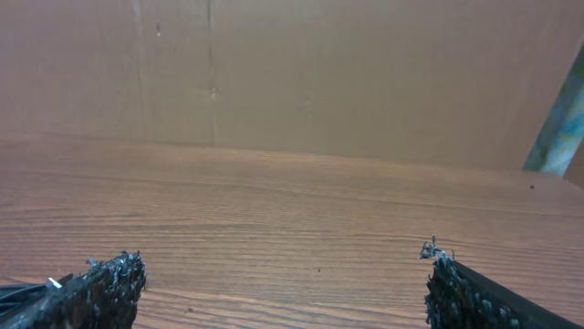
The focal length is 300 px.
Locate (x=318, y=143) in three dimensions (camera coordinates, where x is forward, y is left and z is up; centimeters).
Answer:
(63.6, -6.3, 4.1)

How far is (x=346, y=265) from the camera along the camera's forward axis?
1.146 ft

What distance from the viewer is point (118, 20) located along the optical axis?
0.550 metres

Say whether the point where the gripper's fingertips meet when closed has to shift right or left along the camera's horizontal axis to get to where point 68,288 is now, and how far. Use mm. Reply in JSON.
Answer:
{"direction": "left", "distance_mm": 50}

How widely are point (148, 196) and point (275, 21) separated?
37.4 cm

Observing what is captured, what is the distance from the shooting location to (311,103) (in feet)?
1.970

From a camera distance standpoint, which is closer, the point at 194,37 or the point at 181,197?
the point at 181,197

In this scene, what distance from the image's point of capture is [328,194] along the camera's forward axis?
49.2 centimetres

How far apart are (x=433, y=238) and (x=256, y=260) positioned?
0.243 metres

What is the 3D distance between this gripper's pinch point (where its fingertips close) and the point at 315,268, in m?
0.264

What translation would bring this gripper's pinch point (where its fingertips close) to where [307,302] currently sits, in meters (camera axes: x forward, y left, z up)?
(0.204, -0.018, -0.107)

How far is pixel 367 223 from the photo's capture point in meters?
0.427

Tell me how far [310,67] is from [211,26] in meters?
0.200

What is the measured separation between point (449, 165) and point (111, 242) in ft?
2.057

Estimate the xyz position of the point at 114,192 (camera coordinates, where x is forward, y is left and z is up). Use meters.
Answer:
(0.459, 0.273, -0.046)

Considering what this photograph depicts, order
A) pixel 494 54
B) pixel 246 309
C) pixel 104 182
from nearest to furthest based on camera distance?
1. pixel 246 309
2. pixel 104 182
3. pixel 494 54

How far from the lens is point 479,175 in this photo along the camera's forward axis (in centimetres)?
59.5

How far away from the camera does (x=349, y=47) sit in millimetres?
553

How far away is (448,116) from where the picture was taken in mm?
598

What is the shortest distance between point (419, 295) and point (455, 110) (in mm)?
420

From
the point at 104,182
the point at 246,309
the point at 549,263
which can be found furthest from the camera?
the point at 104,182

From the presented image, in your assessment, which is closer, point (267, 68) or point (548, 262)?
point (548, 262)

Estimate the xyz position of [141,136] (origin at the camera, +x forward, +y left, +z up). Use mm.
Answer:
(645, 323, 58)

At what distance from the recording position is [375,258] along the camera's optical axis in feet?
1.192

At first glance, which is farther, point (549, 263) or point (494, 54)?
point (494, 54)

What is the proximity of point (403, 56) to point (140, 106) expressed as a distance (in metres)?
0.539

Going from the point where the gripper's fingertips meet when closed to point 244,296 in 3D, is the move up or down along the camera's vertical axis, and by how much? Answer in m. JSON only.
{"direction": "down", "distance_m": 0.101}
